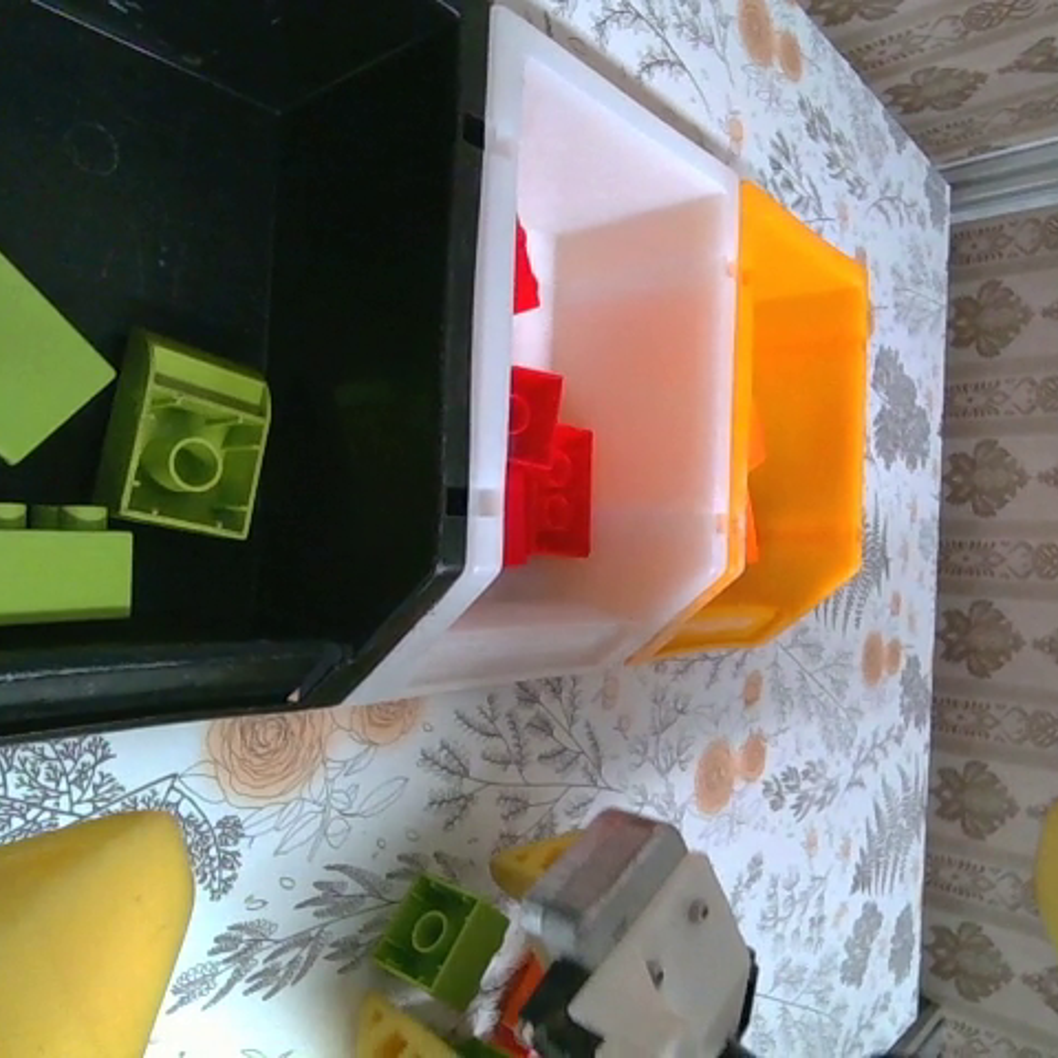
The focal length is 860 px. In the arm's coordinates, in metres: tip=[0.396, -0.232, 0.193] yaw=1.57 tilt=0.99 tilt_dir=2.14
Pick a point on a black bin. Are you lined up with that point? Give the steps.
Black bin: at (382, 331)
Going straight down, the gripper lands at: (92, 708)
Offset right in the picture: about 0.061 m
Offset up in the picture: about 0.086 m
Picture right, in the arm's axes = (cos(yaw), sin(yaw)) = (cos(1.57), sin(1.57)) = (0.001, 1.000)
Picture up, in the arm's axes = (-sin(yaw), cos(yaw)) = (-1.000, 0.001)
Move = offset right * picture right + offset up * picture up = 0.061 * (0.001, 1.000) + 0.086 * (-1.000, 0.001) = (-0.086, 0.061) m
Goal = tip + move = (0.396, -0.232) + (-0.086, 0.061) = (0.310, -0.171) m
Length of the move = sqrt((-0.086)^2 + 0.061^2) = 0.105 m
Lined up (within 0.02 m)? 0.105 >= 0.02, so no
